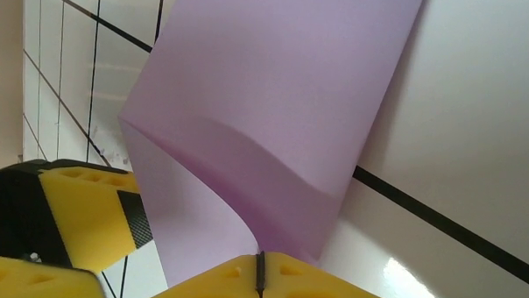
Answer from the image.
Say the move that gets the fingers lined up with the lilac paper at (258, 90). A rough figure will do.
0 cm to the left; 3 cm up
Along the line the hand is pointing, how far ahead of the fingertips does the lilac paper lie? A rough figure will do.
5 cm
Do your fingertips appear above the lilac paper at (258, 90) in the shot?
no
